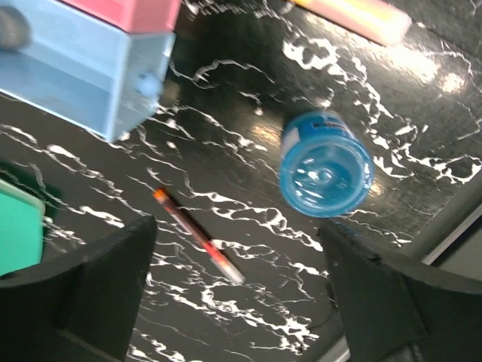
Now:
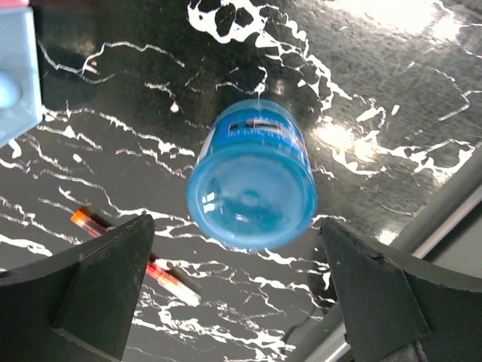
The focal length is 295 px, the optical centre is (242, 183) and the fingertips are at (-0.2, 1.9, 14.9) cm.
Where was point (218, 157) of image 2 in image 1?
[308, 142]
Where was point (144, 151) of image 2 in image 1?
[227, 144]
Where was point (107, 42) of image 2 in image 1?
[221, 61]
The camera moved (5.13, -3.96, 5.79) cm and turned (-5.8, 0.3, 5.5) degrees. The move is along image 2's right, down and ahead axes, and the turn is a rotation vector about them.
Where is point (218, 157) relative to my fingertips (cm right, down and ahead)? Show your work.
Same point in image 1: (308, 142)
Lens distortion: small
Without the rotation = (308, 142) rotated by (5.8, -0.3, -5.5) degrees = (302, 105)
Parallax in x = 302 - 218 = 84 px
Pixels from centre = 302 - 242 = 60 px
Depth = (focal length · move right - pixels from centre · move ahead) / parallax = (295 · 5.13 - 60 · 5.79) / 84 = (1513.35 - 347.4) / 84 = 1165.95 / 84 = 13.9 cm
Right of the camera = (x - centre x) · depth / focal length = (218 - 242) · 13.9 / 295 = -1.1 cm
Down from the camera = (y - centre y) · depth / focal length = (157 - 183) · 13.9 / 295 = -1.2 cm
Offset = (right, down, depth) - fingertips = (-1.1, -1.2, 13.9) - (-0.2, 1.9, 14.9) = (-0.9, -3.1, -1.0) cm
Would the fingertips close on that exact spot? no
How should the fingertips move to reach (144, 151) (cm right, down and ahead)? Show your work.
Same point in image 1: (227, 144)
Lens distortion: small
Without the rotation = (227, 144) rotated by (5.8, -0.3, -5.5) degrees = (220, 115)
Parallax in x = 220 - 144 = 76 px
Pixels from centre = 220 - 242 = -22 px
Depth = (focal length · move right - pixels from centre · move ahead) / parallax = (295 · 5.13 - (-22) · 5.79) / 76 = (1513.35 - (-127.38)) / 76 = 1640.73 / 76 = 21.6 cm
Right of the camera = (x - centre x) · depth / focal length = (144 - 242) · 21.6 / 295 = -7.2 cm
Down from the camera = (y - centre y) · depth / focal length = (151 - 183) · 21.6 / 295 = -2.3 cm
Offset = (right, down, depth) - fingertips = (-7.2, -2.3, 21.6) - (-0.2, 1.9, 14.9) = (-7.0, -4.2, 6.7) cm
Would the fingertips close on that exact spot? no
